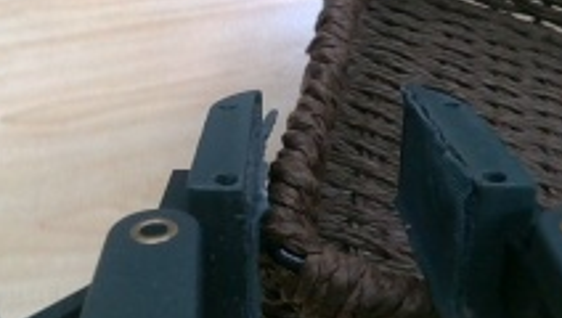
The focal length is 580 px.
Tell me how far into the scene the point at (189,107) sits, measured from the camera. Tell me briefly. The point at (189,107) sits 0.259 m from the camera.
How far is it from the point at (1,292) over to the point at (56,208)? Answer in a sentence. In the real scene, the point at (1,292) and the point at (56,208) are separated by 0.036 m, point to point.
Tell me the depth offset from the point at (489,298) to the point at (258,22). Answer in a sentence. Relative to the camera, the point at (258,22) is deeper than the point at (489,298) by 0.223 m.
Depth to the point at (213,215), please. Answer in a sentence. Along the camera's viewing axis, the point at (213,215) is 0.075 m out.
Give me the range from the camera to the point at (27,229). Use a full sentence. The distance between the camera and the point at (27,229) comes out to 0.213 m.
